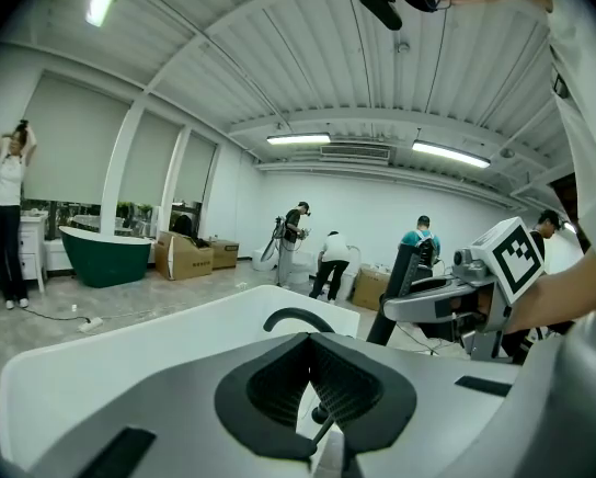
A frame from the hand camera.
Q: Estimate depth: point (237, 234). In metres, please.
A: 3.93
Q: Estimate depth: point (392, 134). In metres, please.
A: 2.18
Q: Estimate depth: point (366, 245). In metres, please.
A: 3.23
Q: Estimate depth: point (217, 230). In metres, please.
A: 3.40
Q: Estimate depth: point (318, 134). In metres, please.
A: 2.32
